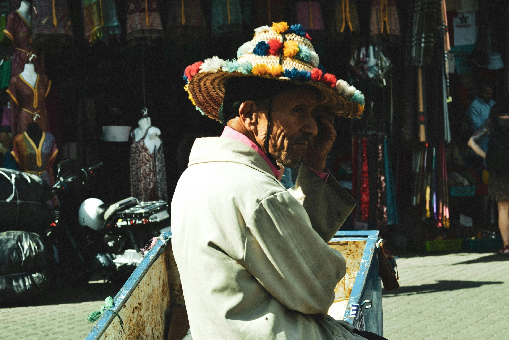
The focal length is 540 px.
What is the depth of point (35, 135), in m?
6.61
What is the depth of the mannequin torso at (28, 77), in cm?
669.1
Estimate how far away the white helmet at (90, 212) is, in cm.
612.1
